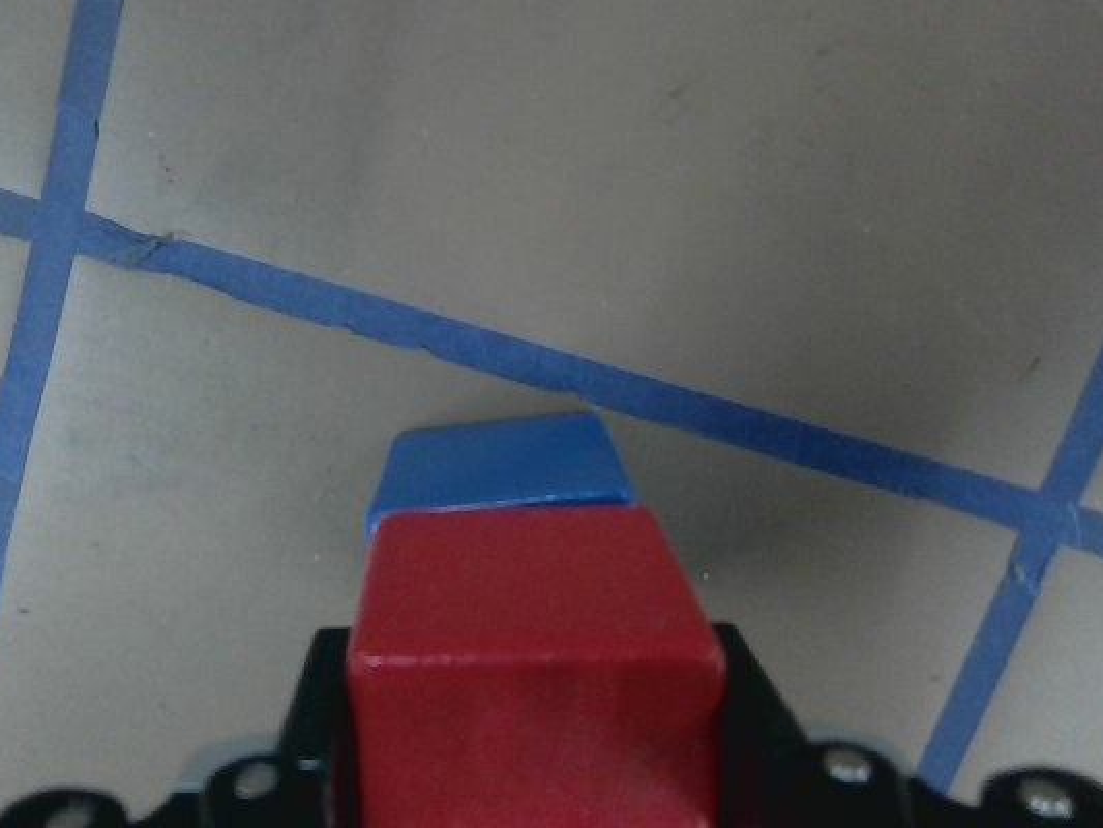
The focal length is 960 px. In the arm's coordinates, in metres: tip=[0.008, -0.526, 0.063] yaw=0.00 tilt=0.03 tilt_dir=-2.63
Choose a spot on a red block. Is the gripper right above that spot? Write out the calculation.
Red block: at (537, 661)
Spot straight below the gripper: (522, 677)
Gap right in the picture ≈ 0.001 m
Gap up in the picture ≈ 0.018 m
Picture right, in the arm's axes = (cos(yaw), sin(yaw)) = (cos(0.00), sin(0.00)) = (1.000, 0.000)
Picture up, in the arm's axes = (-sin(yaw), cos(yaw)) = (0.000, 1.000)
Move = gap right × picture right + gap up × picture up = 0.001 × (1.000, 0.000) + 0.018 × (0.000, 1.000) = (0.001, 0.018) m
Goal = tip + move = (0.008, -0.526) + (0.001, 0.018) = (0.009, -0.508) m
Distance to move = √(0.001² + 0.018²) = 0.018 m
Lined up (within 0.02 m)? 0.018 < 0.02, so yes
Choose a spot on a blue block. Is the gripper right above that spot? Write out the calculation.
Blue block: at (559, 460)
Spot straight below the gripper: (522, 677)
Gap right in the picture ≈ 0.009 m
Gap up in the picture ≈ 0.028 m
Picture right, in the arm's axes = (cos(yaw), sin(yaw)) = (cos(0.00), sin(0.00)) = (1.000, 0.000)
Picture up, in the arm's axes = (-sin(yaw), cos(yaw)) = (0.000, 1.000)
Move = gap right × picture right + gap up × picture up = 0.009 × (1.000, 0.000) + 0.028 × (0.000, 1.000) = (0.009, 0.028) m
Goal = tip + move = (0.008, -0.526) + (0.009, 0.028) = (0.017, -0.498) m
Distance to move = √(0.009² + 0.028²) = 0.029 m
Lined up (within 0.02 m)? 0.029 ≥ 0.02, so no
